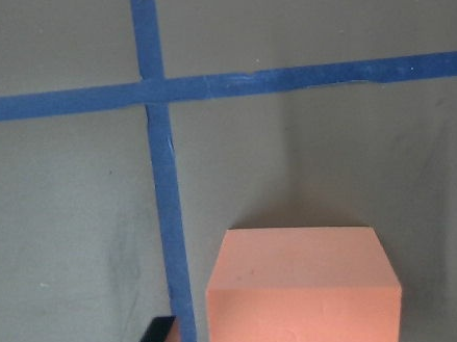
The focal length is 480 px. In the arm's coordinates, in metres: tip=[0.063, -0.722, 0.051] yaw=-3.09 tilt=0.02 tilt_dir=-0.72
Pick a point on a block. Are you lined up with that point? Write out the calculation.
Block: pixel (304, 299)
Where the gripper would land: (323, 325)
Error right in the image: about -0.006 m
Error up in the image: about 0.013 m
Image right, in the arm's axes = (cos(yaw), sin(yaw)) = (cos(-3.09), sin(-3.09)) = (-0.999, -0.052)
Image up, in the arm's axes = (-sin(yaw), cos(yaw)) = (0.052, -0.999)
Move = error right * image right + error up * image up = -0.006 * (-0.999, -0.052) + 0.013 * (0.052, -0.999) = (0.007, -0.013) m
Goal = tip + move = (0.063, -0.722) + (0.007, -0.013) = (0.070, -0.735) m
Distance to move = sqrt(0.007^2 + (-0.013)^2) = 0.015 m
Lined up (within 0.02 m)? 0.015 < 0.02, so yes
